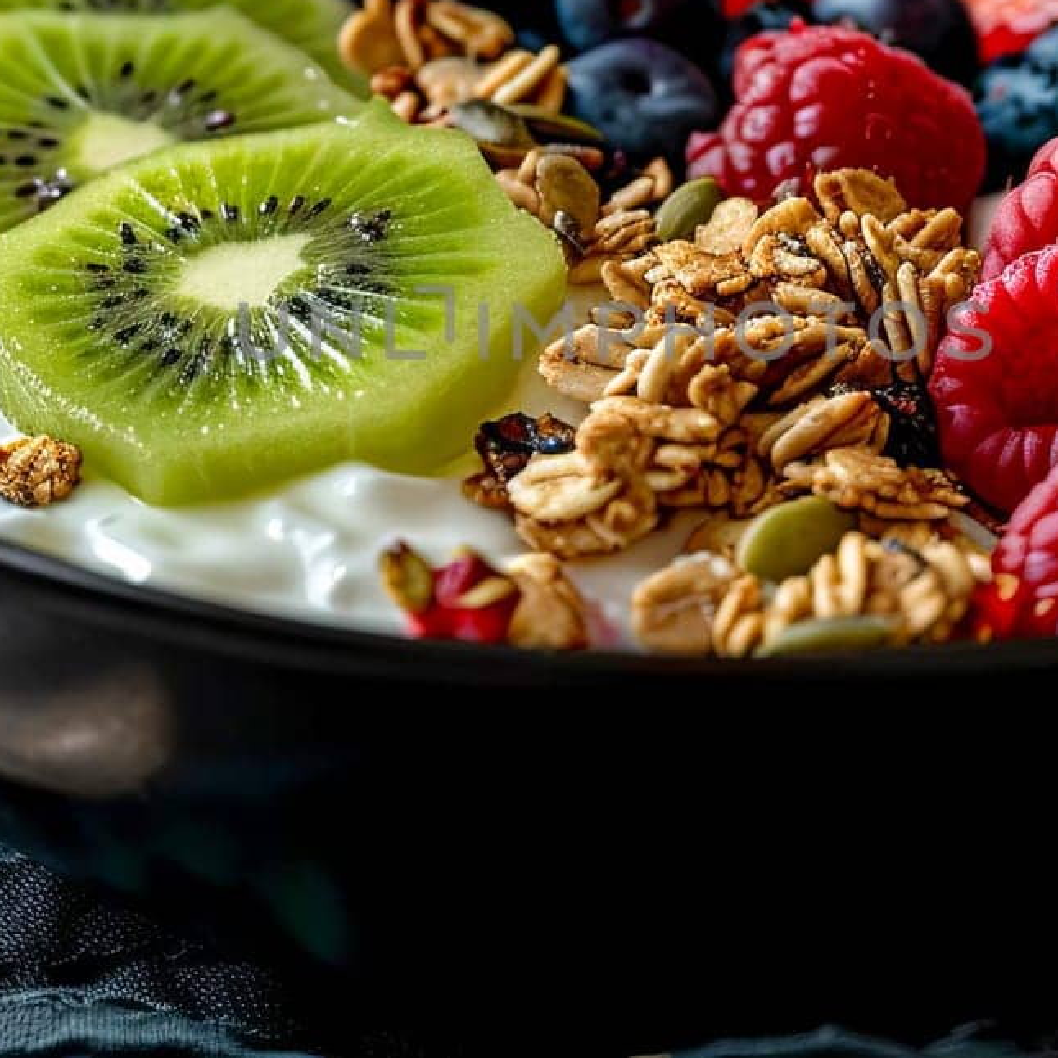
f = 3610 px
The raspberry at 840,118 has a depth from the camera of 27.4 centimeters.
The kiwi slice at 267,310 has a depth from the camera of 25.9 centimeters.
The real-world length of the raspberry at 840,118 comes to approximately 2.2 centimeters.
